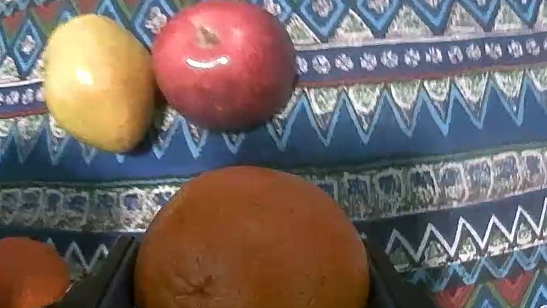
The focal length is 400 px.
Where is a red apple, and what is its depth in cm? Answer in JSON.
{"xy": [224, 56], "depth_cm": 18.2}
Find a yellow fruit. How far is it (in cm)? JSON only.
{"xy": [98, 80], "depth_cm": 19.1}
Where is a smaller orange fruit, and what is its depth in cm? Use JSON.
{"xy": [23, 276], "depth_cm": 15.3}
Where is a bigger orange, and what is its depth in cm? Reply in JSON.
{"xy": [250, 279], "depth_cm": 8.2}
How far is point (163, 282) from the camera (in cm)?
8.9
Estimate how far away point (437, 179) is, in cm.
19.9
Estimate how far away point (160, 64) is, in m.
0.194
